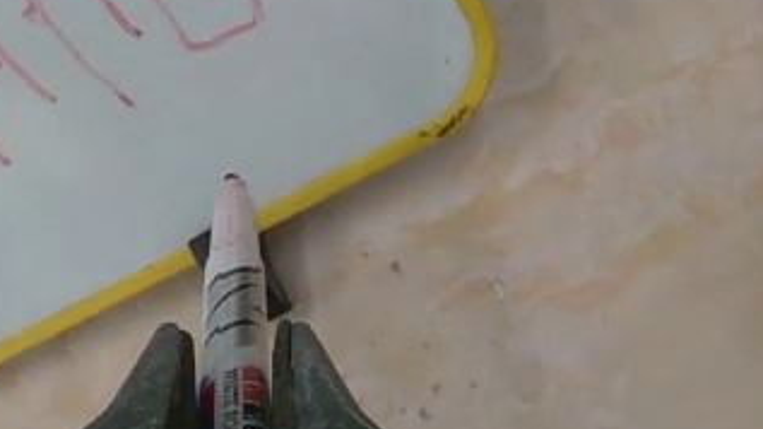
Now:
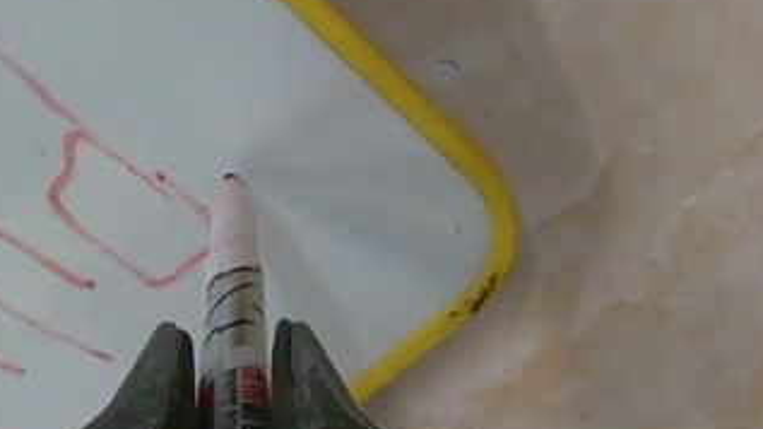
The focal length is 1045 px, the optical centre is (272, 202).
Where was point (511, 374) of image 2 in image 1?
[445, 215]
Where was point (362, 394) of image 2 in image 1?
[330, 190]
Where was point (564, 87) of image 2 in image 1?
[537, 1]
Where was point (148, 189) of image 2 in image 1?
out of view
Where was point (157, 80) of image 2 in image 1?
out of view
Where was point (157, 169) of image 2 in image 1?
out of view
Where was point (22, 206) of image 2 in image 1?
out of view
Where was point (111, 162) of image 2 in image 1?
out of view
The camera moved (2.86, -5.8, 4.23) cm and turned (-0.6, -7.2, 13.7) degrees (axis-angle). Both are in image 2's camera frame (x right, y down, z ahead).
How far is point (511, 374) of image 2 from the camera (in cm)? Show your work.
In image 1: (445, 215)
Lens distortion: small
Corrected for the turn = (445, 215) rotated by (0.6, 7.2, -13.7) degrees = (579, 146)
Parallax in y = 146 − 374 = -228 px
Pixels from centre = 146 − 202 = -56 px
Depth = (focal length × move down − pixels from centre × move ahead) / parallax = (1045 × (-5.8) − (-56) × 4.23) / (-228) = (-6061 − (-236.88)) / (-228) = -5824.12 / (-228) = 25.5 cm
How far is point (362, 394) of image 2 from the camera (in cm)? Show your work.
In image 1: (330, 190)
Lens distortion: small
Corrected for the turn = (330, 190) rotated by (0.6, 7.2, -13.7) degrees = (456, 149)
Parallax in y = 149 − 394 = -245 px
Pixels from centre = 149 − 202 = -53 px
Depth = (focal length × move down − pixels from centre × move ahead) / parallax = (1045 × (-5.8) − (-53) × 4.23) / (-245) = (-6061 − (-224.19)) / (-245) = -5836.81 / (-245) = 23.8 cm
